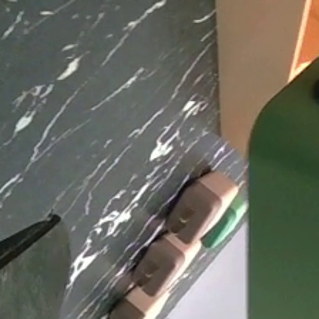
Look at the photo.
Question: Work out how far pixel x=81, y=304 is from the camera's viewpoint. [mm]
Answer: It's about 418 mm away.

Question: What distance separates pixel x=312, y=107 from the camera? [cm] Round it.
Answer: Roughly 14 cm from the viewpoint.

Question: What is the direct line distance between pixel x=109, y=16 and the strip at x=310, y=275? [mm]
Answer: Approximately 102 mm.

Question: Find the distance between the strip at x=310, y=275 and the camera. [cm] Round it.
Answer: It's about 16 cm away.

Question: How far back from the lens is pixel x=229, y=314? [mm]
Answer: About 852 mm from the camera.

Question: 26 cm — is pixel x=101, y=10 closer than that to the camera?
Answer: Yep.

